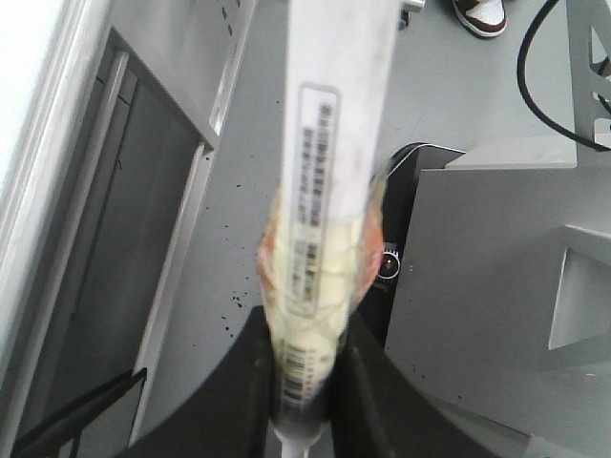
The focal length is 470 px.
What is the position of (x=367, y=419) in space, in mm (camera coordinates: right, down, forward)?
(9, 31, 70)

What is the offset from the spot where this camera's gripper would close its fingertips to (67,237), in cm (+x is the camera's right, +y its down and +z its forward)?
(-15.8, -1.5, 19.9)

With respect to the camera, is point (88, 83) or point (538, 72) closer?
point (88, 83)

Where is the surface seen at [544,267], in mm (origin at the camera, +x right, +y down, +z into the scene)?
(256, 62, 509)

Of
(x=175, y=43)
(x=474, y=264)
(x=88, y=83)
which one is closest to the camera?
(x=88, y=83)

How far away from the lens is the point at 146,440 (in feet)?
0.208

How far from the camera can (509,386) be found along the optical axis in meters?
0.519

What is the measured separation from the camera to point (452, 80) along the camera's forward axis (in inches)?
42.84

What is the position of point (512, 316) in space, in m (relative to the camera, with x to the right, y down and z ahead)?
(0.234, 0.121, 0.538)

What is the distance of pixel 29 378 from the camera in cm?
31.3

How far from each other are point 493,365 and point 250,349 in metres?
0.538

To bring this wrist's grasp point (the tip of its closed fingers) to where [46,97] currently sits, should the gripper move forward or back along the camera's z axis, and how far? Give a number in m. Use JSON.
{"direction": "forward", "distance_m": 0.091}

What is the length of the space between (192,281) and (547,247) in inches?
28.93

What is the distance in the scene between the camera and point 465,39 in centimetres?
109.7

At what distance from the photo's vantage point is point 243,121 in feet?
3.496

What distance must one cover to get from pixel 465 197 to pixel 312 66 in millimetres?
673

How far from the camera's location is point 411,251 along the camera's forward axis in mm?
830

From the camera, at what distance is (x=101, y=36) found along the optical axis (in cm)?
22.3

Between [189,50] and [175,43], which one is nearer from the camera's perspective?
[175,43]

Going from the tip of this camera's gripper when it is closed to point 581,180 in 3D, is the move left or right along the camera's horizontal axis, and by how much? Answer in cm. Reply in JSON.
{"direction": "right", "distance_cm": 28.9}

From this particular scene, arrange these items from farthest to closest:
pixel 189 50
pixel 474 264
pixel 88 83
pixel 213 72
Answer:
pixel 474 264
pixel 213 72
pixel 189 50
pixel 88 83

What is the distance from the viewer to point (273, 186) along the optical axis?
1054mm

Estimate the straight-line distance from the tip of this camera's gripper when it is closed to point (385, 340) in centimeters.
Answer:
81.3

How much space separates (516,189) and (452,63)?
1.957 feet

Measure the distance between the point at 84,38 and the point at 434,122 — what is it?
0.958 m

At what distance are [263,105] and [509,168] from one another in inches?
23.79

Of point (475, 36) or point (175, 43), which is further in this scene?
point (475, 36)
